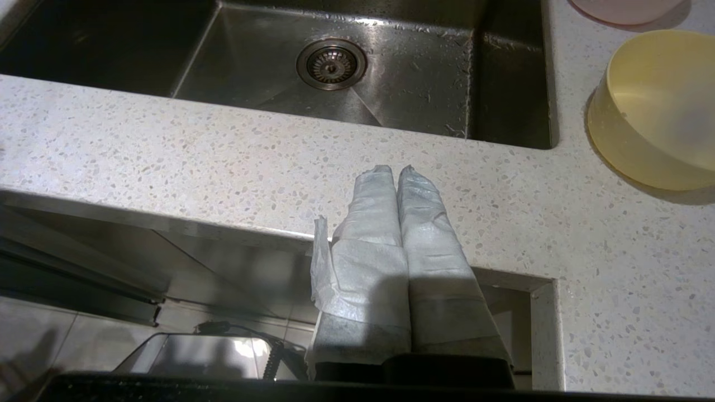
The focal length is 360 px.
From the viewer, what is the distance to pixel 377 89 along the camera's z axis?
54.5cm

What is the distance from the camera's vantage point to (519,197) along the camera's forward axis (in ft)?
0.771

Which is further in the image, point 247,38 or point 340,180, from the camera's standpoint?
point 247,38

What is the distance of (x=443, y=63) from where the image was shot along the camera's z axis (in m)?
0.559

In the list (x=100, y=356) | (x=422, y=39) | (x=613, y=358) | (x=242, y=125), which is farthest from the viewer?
(x=100, y=356)

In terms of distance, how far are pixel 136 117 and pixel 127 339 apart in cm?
101.0

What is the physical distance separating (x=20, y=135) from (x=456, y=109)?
1.573 ft

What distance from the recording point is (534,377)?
215mm

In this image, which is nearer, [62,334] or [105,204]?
[105,204]

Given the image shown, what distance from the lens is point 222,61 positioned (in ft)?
1.879

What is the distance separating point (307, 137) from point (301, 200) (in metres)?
0.050

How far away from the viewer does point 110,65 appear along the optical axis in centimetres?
43.1

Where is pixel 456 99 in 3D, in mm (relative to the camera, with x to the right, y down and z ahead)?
(144, -153, 531)

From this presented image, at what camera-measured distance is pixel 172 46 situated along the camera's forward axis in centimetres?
52.3

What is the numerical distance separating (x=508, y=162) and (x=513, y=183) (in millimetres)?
17

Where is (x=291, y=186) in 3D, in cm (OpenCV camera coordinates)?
(-4.6, -1.1, 24.5)

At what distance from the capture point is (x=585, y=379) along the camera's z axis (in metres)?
0.188
